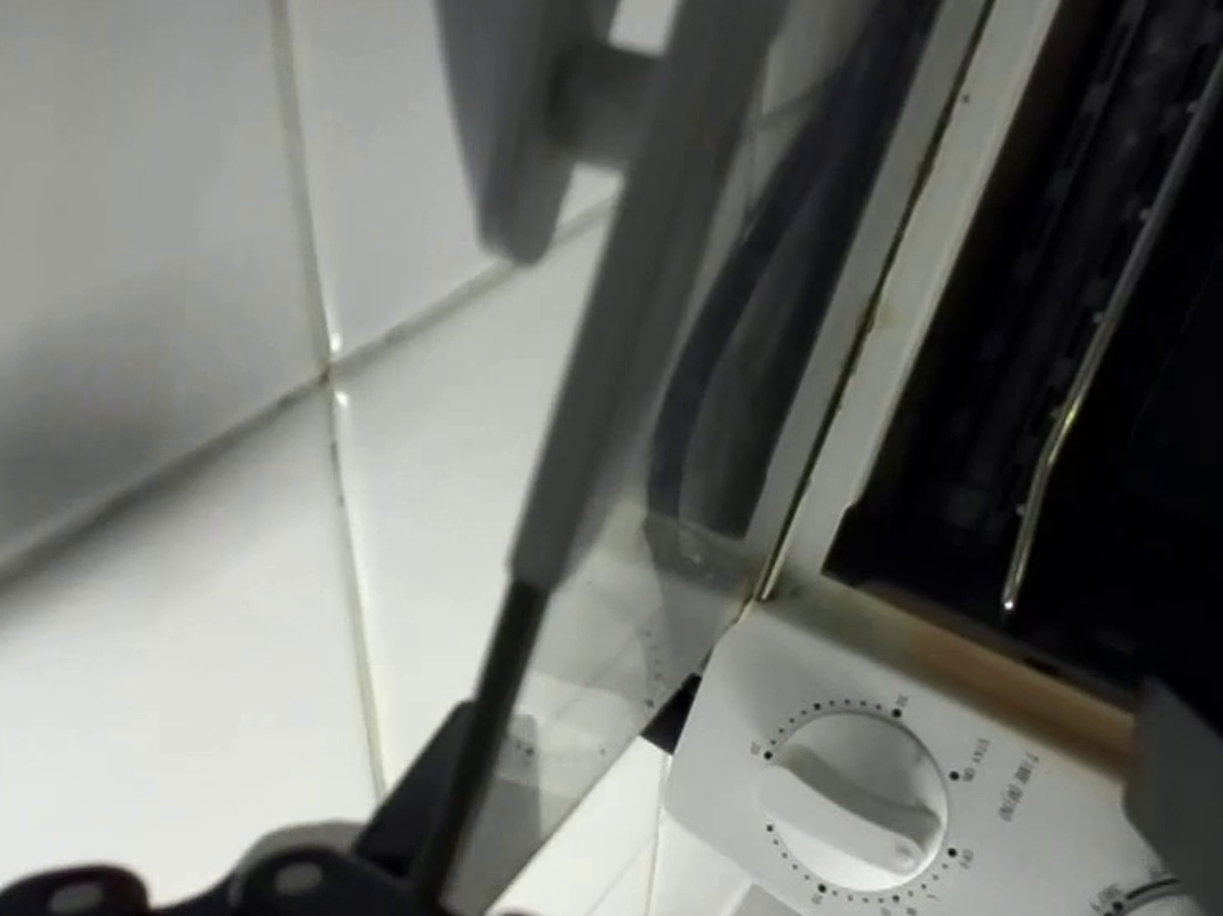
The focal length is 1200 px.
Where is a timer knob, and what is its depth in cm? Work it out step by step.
Position in the image: (852, 783)
Edge pixels: (795, 731), (921, 869)
Apparent size = √((921 − 795)² + (869 − 731)²) = 187 px
Real size ≈ 4.1 cm
Distance from the camera = focal length × real size ÷ apparent size = 1200 × 4.1 ÷ 187 = 26.3 cm
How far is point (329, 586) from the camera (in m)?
0.178
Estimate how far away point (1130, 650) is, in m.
0.287
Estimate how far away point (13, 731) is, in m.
0.140
